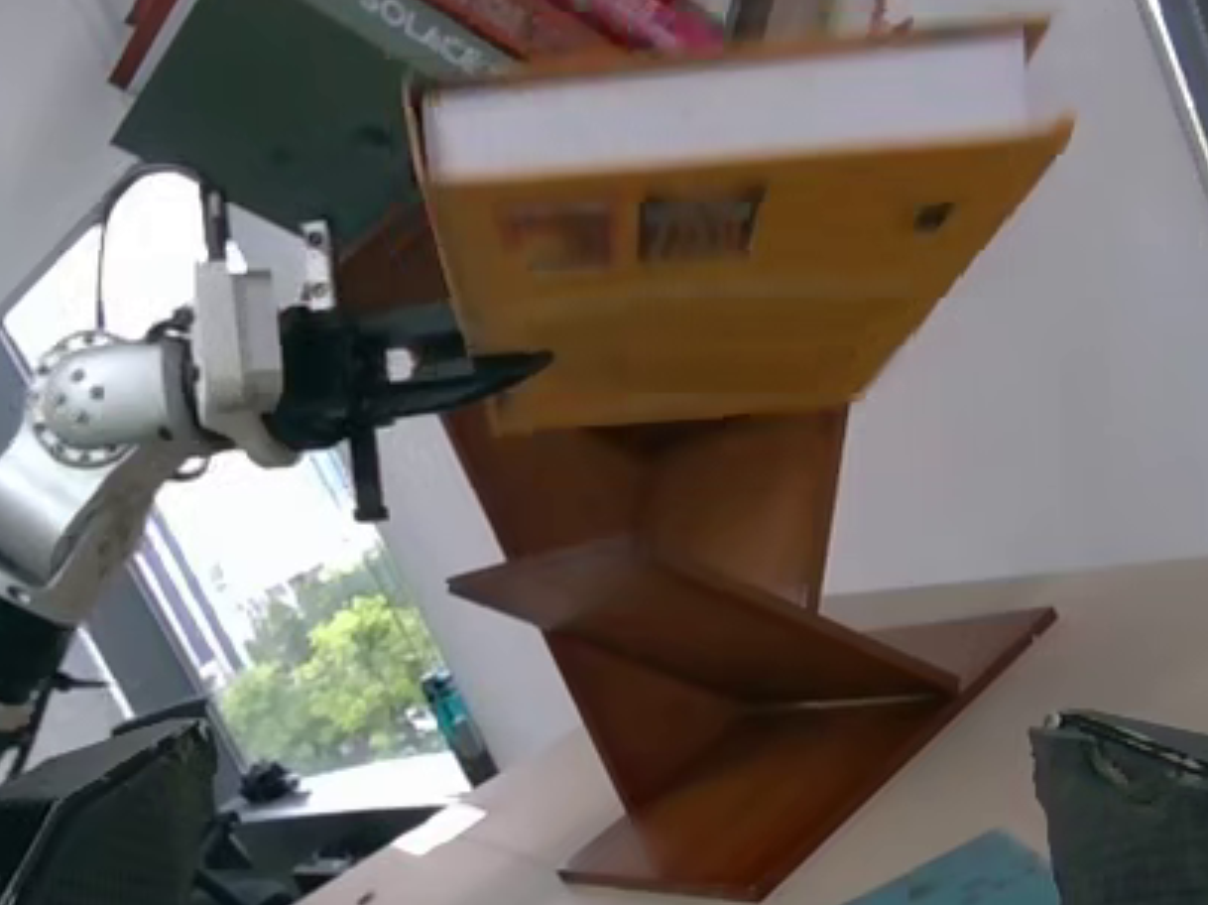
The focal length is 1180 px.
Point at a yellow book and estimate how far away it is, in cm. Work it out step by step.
Position in the image: (721, 230)
Edges: (440, 255), (1015, 206)
Span in pixels = √((1015 - 440)² + (255 - 206)²) = 577 px
True span ≈ 17.0 cm
Depth = focal length · true span / span in pixels = 1180 · 17.0 / 577 = 34.8 cm
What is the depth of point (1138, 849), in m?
0.085
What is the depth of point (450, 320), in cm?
44.5
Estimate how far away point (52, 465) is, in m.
0.477
